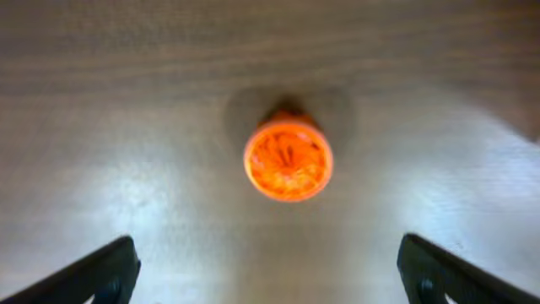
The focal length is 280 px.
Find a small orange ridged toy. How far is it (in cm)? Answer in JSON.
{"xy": [288, 152], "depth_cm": 15.8}
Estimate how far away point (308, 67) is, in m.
0.159
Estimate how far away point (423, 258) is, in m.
0.080
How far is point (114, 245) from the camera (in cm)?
8.3
